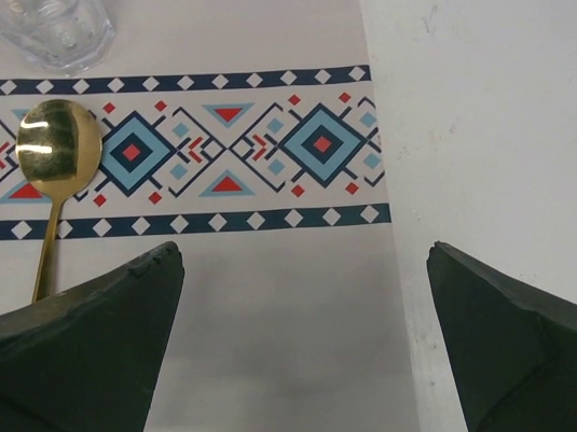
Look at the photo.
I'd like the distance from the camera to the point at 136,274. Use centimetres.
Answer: approx. 11.4 cm
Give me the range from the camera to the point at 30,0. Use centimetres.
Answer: approx. 17.5 cm
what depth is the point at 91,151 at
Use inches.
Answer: approx. 8.0 in
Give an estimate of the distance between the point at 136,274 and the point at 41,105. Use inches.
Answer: approx. 5.3 in
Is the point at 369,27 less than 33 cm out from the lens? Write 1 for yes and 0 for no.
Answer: 1
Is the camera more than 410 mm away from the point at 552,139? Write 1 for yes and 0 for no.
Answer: 0
